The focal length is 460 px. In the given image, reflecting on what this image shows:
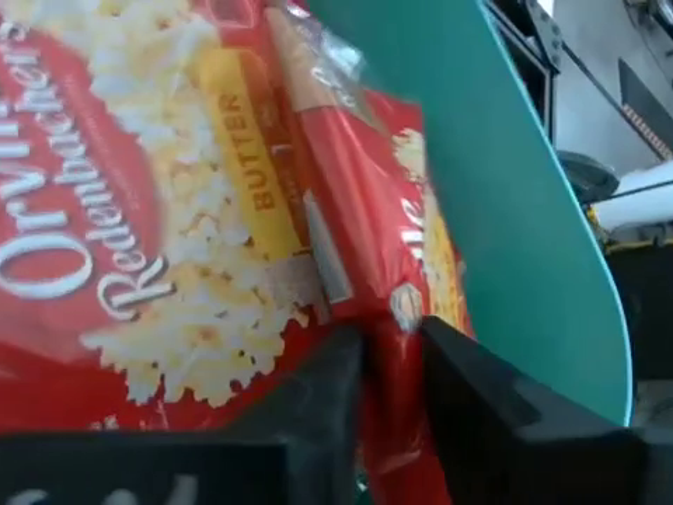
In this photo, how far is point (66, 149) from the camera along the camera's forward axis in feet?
0.344

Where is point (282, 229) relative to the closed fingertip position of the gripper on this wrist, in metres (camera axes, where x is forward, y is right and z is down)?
(0.012, -0.029, -0.025)

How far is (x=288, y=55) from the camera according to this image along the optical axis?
11.9 cm

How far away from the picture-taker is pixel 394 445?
9.6 centimetres

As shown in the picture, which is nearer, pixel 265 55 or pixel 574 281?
pixel 265 55

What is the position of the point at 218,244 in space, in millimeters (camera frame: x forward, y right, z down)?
(114, -29, -2)

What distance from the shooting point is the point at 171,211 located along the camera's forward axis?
0.367 ft

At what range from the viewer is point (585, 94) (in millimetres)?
2500

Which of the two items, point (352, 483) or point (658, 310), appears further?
point (658, 310)

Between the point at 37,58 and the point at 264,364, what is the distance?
0.088 m

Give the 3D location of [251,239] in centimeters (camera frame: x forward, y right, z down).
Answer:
(11.8, -2.2, -0.3)

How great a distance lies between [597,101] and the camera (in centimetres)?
258.8

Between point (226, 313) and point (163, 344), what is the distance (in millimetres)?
16

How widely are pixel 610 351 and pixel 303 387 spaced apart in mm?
160

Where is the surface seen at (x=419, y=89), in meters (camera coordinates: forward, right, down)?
(0.195, 0.036, -0.071)

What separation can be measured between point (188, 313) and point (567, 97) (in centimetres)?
269.3

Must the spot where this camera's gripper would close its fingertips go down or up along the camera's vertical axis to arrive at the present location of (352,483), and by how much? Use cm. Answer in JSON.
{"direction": "down", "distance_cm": 2.5}

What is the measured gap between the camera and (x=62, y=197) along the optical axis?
102 mm

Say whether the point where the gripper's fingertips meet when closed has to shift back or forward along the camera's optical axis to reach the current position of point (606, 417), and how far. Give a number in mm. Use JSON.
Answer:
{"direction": "forward", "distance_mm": 61}

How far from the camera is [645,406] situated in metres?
2.058

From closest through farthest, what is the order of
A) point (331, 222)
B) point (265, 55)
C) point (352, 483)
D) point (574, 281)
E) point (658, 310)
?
point (352, 483), point (331, 222), point (265, 55), point (574, 281), point (658, 310)

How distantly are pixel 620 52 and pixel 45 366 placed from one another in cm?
378.5

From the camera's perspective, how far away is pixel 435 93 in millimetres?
191

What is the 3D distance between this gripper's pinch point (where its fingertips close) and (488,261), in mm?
119

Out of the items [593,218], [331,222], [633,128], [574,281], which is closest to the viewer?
[331,222]

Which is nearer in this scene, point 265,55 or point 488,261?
point 265,55

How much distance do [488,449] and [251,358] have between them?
0.062m
